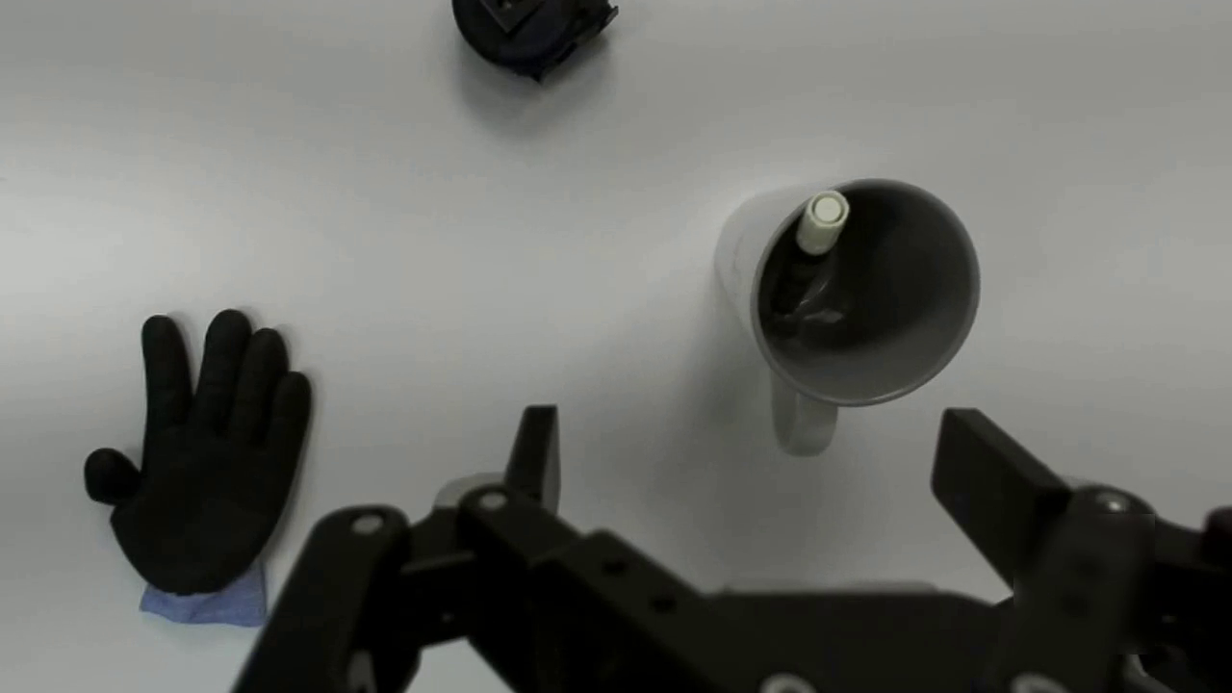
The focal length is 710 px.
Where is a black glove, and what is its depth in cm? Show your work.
Pixel: (198, 503)
Edge pixels: (145, 577), (251, 330)
Apparent size = √((251 - 145)² + (577 - 330)²) = 269 px
Actual size ≈ 14.9 cm
Distance from the camera = focal length · actual size / apparent size = 710 · 14.9 / 269 = 39.3 cm
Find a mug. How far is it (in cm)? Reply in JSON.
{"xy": [849, 359], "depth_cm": 30.7}
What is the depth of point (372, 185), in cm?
36.8
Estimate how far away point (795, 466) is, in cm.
41.8
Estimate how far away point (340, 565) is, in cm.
9.9
